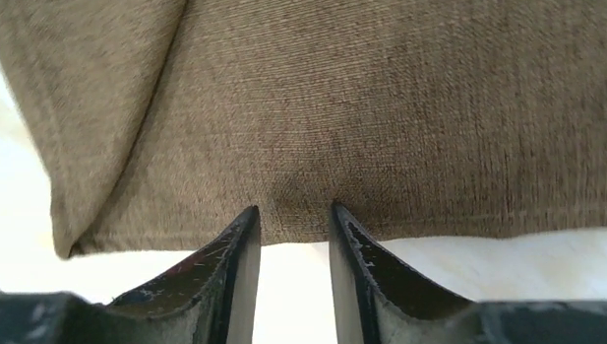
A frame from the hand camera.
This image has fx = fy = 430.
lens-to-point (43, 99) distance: 17.7 centimeters
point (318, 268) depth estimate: 16.8 centimeters
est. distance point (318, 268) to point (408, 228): 4.3 centimeters
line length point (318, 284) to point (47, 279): 18.5 centimeters
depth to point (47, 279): 25.9 centimeters
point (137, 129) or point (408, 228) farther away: Point (137, 129)
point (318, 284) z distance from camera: 17.1 centimeters
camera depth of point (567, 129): 11.3 centimeters
